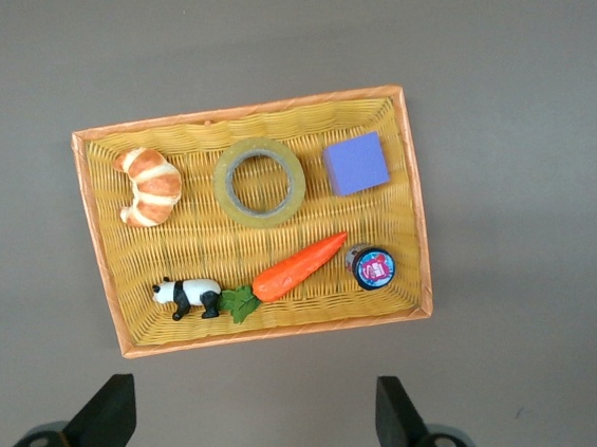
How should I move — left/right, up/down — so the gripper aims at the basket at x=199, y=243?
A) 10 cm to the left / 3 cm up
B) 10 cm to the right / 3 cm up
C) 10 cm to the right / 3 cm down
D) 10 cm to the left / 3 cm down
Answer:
A)
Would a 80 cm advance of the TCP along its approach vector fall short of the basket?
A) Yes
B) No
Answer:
B)
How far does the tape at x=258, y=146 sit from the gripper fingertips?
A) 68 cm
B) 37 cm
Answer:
B)
